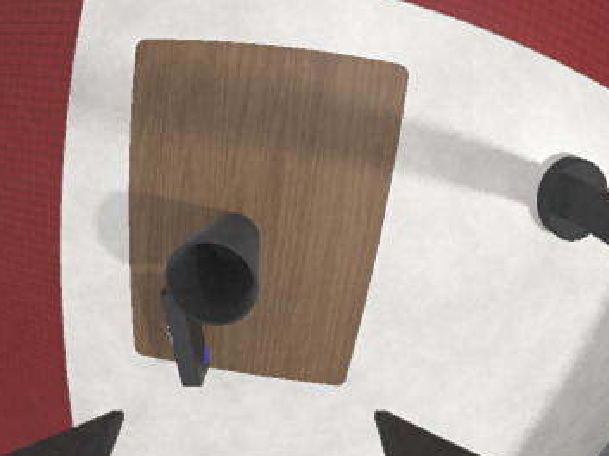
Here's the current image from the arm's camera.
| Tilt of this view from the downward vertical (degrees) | 18° |
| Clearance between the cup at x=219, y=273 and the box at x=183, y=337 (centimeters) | 3.3 cm |
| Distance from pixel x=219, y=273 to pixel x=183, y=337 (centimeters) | 8.1 cm |
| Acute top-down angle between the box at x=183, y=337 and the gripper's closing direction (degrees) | 85° |
